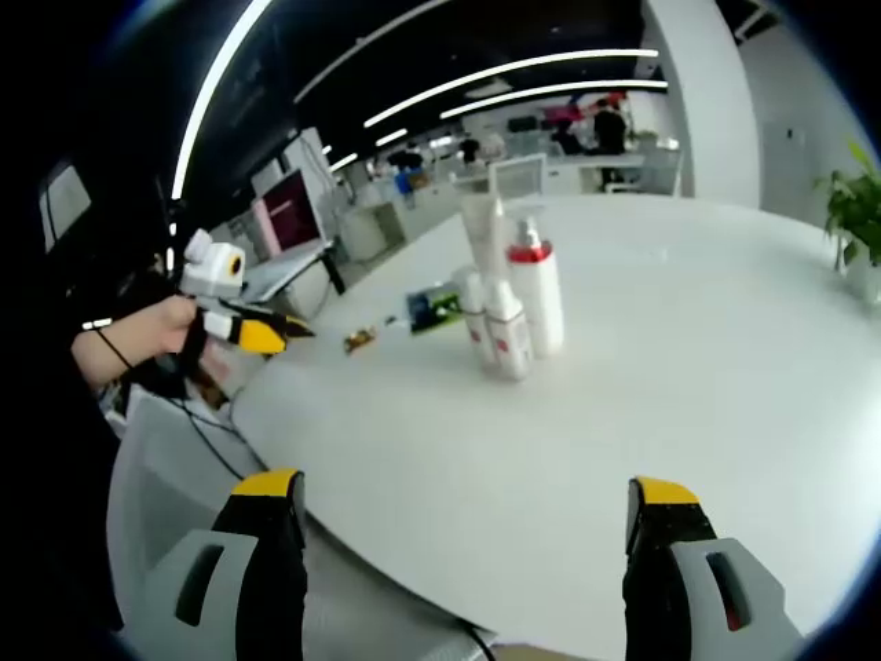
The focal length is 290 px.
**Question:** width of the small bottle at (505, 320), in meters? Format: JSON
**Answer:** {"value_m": 0.037}

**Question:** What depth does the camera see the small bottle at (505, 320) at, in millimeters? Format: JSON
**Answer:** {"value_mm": 258}

